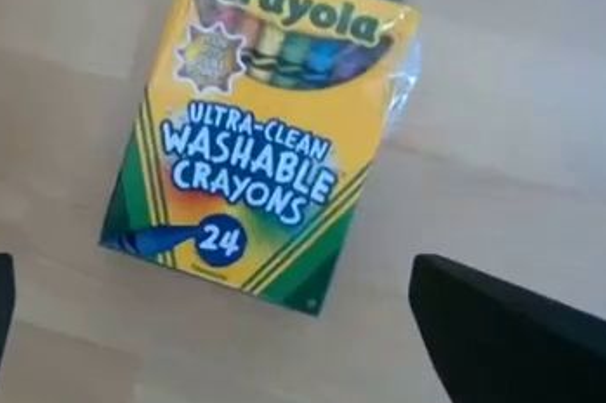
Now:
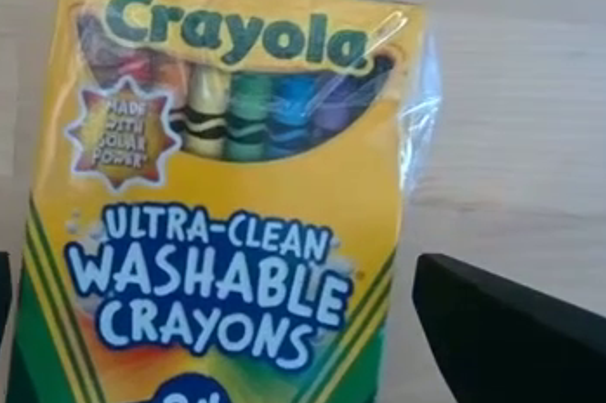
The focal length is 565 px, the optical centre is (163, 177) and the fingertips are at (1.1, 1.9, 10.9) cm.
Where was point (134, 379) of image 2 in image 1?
[188, 210]
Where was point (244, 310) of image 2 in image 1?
[265, 181]
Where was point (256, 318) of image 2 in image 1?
[271, 188]
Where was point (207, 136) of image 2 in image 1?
[262, 68]
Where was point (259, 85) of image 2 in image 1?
[302, 42]
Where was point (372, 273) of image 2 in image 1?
[351, 174]
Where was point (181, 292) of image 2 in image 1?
[228, 163]
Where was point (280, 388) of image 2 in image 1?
[278, 234]
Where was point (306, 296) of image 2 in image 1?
[306, 180]
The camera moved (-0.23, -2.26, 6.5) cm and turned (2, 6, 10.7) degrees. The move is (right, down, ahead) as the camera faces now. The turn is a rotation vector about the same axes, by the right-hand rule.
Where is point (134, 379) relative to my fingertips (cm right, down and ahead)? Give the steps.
In image 1: (188, 210)
Lens distortion: small
Without the rotation = (188, 210) rotated by (-2, -6, -10.7) degrees = (137, 230)
Parallax in y = 230 − 379 = -149 px
Pixels from centre = 230 − 177 = 53 px
Depth = (focal length × move down − pixels from centre × move ahead) / parallax = (565 × (-2.26) − 53 × 6.5) / (-149) = (-1276.9 − 344.5) / (-149) = -1621.4 / (-149) = 10.9 cm
Right of the camera = (x − centre x) × depth / focal length = (134 − 163) × 10.9 / 565 = -0.6 cm
Down from the camera = (y − centre y) × depth / focal length = (379 − 177) × 10.9 / 565 = 3.9 cm
From the fingertips = (right, down, depth) − fingertips = (-0.6, 3.9, 10.9) − (1.1, 1.9, 10.9) = (-1.7, 2.0, 0.0) cm
Between the fingers? no
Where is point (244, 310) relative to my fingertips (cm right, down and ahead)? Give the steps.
In image 1: (265, 181)
Lens distortion: small
Without the rotation = (265, 181) rotated by (-2, -6, -10.7) degrees = (206, 187)
Parallax in y = 187 − 310 = -123 px
Pixels from centre = 187 − 177 = 10 px
Depth = (focal length × move down − pixels from centre × move ahead) / parallax = (565 × (-2.26) − 10 × 6.5) / (-123) = (-1276.9 − 65) / (-123) = -1341.9 / (-123) = 10.9 cm
Right of the camera = (x − centre x) × depth / focal length = (244 − 163) × 10.9 / 565 = 1.6 cm
Down from the camera = (y − centre y) × depth / focal length = (310 − 177) × 10.9 / 565 = 2.6 cm
From the fingertips = (right, down, depth) − fingertips = (1.6, 2.6, 10.9) − (1.1, 1.9, 10.9) = (0.5, 0.7, 0.0) cm
Between the fingers? yes
